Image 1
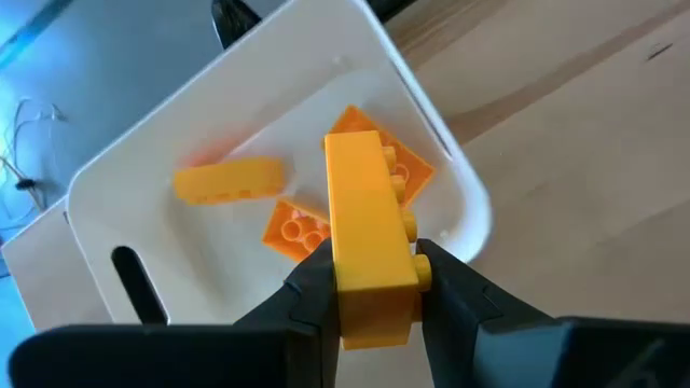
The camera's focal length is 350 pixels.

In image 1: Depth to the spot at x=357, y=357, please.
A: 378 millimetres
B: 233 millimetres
B
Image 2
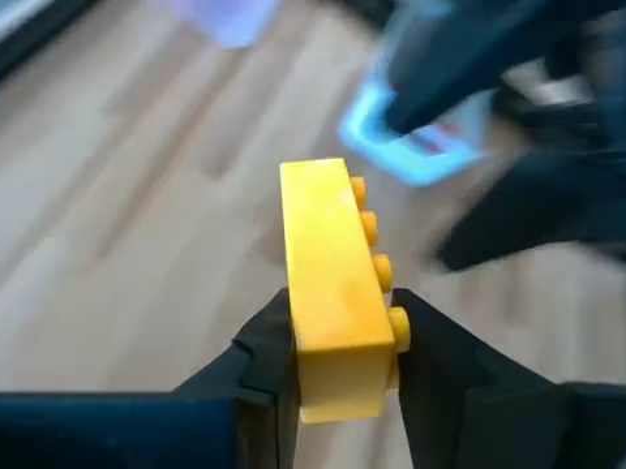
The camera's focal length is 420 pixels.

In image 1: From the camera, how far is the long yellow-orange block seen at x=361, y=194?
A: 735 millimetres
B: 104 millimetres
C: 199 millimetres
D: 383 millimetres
B
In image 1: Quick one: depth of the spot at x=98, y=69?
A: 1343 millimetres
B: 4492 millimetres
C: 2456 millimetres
A
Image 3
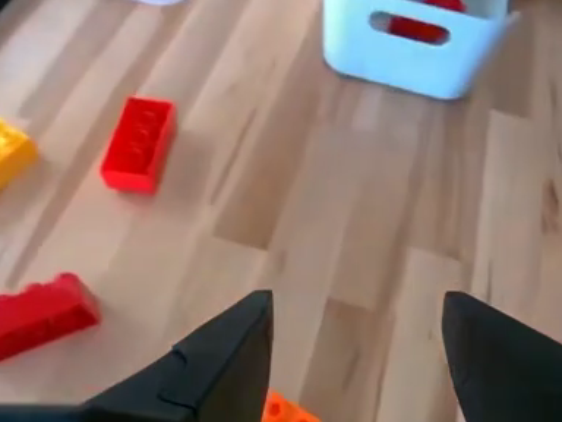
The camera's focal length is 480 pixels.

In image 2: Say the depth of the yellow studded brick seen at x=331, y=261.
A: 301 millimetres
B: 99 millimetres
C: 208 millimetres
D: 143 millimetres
B
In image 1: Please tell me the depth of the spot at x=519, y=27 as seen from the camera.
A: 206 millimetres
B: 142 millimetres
A
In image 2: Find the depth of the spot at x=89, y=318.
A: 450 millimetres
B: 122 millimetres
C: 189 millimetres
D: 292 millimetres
D
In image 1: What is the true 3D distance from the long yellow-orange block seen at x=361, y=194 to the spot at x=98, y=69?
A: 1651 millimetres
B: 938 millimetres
A
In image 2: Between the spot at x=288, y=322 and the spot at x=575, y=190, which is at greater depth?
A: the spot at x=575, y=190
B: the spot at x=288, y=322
A
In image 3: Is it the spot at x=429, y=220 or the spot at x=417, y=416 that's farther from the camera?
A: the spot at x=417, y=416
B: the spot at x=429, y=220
B
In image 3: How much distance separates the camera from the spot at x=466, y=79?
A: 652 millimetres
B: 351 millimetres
B
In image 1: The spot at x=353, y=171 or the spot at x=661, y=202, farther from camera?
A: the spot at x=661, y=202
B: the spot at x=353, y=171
A
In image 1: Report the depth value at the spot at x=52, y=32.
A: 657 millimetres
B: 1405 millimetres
B
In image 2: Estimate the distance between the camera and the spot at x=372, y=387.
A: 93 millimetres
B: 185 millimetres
A
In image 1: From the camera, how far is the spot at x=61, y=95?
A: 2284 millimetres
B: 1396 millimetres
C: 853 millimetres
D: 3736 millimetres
B
